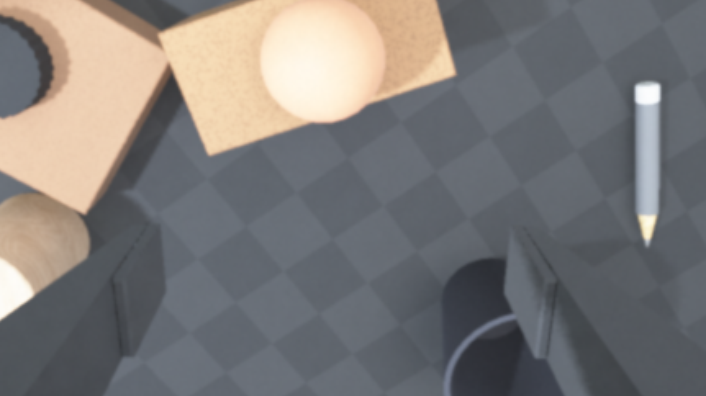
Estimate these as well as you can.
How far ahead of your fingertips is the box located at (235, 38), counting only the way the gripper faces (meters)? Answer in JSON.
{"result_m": 0.161}

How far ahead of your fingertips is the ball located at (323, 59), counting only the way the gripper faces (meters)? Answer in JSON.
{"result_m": 0.113}

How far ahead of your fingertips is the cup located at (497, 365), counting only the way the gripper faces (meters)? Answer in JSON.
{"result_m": 0.214}

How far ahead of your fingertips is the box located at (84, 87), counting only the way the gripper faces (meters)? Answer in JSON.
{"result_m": 0.205}

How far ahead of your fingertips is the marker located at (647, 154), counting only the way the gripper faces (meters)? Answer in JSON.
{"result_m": 0.232}

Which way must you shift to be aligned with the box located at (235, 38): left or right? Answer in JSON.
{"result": "left"}

